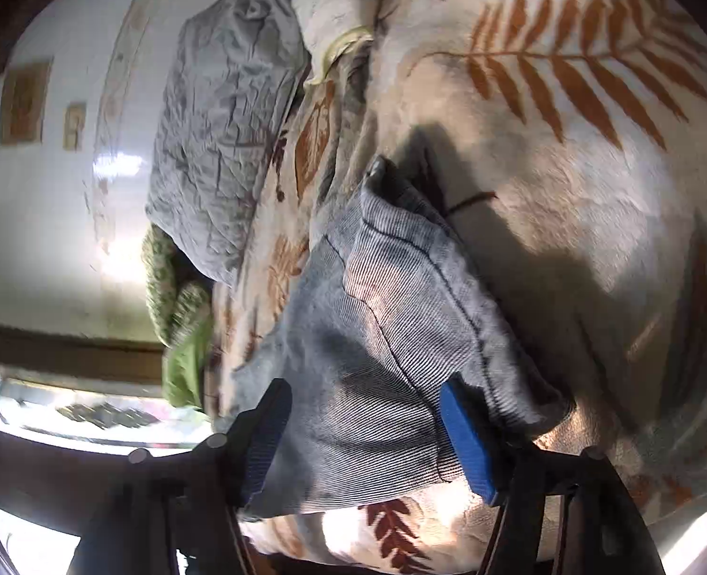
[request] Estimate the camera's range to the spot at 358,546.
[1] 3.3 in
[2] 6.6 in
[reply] [2]
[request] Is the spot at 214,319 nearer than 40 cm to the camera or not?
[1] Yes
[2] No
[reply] [2]
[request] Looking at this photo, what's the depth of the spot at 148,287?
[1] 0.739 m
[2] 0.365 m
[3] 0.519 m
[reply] [1]
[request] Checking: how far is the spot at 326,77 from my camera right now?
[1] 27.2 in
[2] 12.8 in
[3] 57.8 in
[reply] [2]
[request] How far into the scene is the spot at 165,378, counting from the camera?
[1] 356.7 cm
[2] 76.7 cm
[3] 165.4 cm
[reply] [2]
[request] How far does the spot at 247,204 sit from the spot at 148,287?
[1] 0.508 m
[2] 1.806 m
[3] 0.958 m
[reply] [1]
